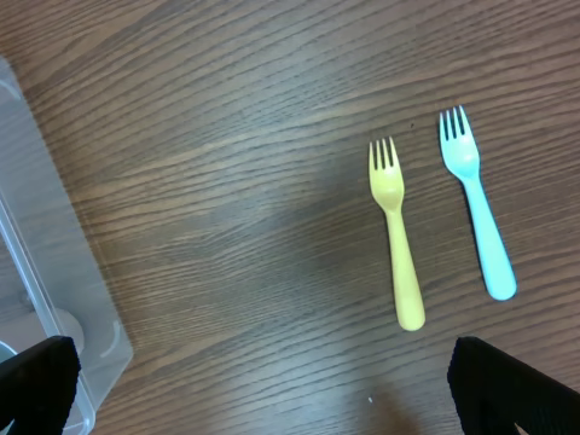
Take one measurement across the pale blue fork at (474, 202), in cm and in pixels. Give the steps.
True size: about 15.7 cm
Endpoints: (448, 111), (503, 300)
Size in pixels = sqrt((503 - 448)^2 + (300 - 111)^2) = 197 px
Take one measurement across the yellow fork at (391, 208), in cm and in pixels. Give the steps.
True size: about 15.7 cm
Endpoints: (378, 141), (415, 328)
Size in pixels = sqrt((415 - 378)^2 + (328 - 141)^2) = 191 px
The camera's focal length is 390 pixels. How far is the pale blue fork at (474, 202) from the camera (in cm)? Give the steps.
Distance = focal length * true size / size in pixels = 390 * 15.7 / 197 = 31.1 cm
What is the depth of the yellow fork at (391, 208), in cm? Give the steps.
Distance = focal length * true size / size in pixels = 390 * 15.7 / 191 = 32.1 cm
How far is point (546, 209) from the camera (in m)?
0.304
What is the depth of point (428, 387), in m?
0.338
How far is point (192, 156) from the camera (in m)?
0.332
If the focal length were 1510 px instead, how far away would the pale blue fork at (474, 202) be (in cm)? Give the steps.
Distance = focal length * true size / size in pixels = 1510 * 15.7 / 197 = 120.3 cm
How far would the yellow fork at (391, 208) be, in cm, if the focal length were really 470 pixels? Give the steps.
Distance = focal length * true size / size in pixels = 470 * 15.7 / 191 = 38.6 cm
